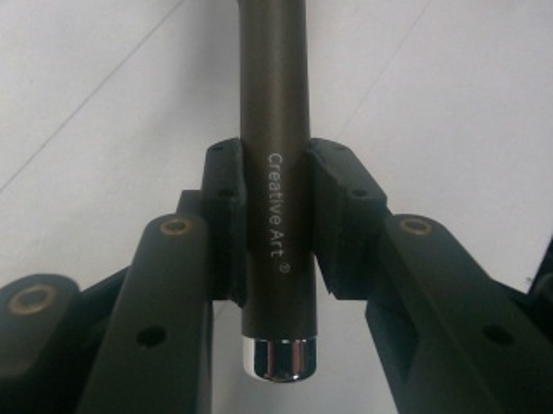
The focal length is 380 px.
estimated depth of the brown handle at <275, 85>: 97 millimetres
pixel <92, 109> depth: 145 millimetres
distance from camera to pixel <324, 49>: 175 millimetres
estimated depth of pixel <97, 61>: 150 millimetres
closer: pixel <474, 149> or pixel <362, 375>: pixel <362, 375>
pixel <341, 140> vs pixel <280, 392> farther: pixel <341, 140>
